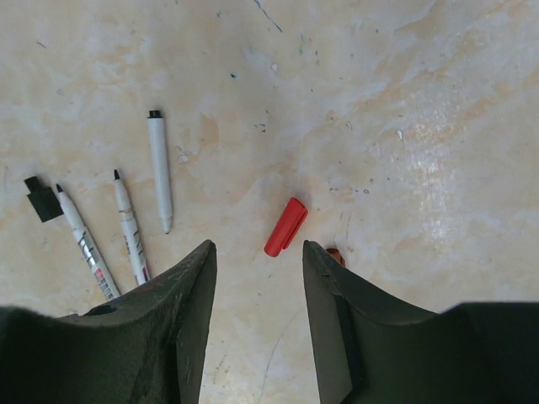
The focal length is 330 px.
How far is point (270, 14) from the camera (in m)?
0.190
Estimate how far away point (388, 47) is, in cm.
18.4
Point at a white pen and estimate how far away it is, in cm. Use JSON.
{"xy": [90, 252], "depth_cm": 24.5}
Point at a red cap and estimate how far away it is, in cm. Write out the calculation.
Location: (295, 214)
Opposite edges: (271, 256), (301, 202)
Size in the image = √((301 - 271)² + (256 - 202)²) = 62 px
Actual size ≈ 4.1 cm
Distance from the camera = focal length · actual size / size in the image = 330 · 4.1 / 62 = 21.8 cm
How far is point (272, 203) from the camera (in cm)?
22.0
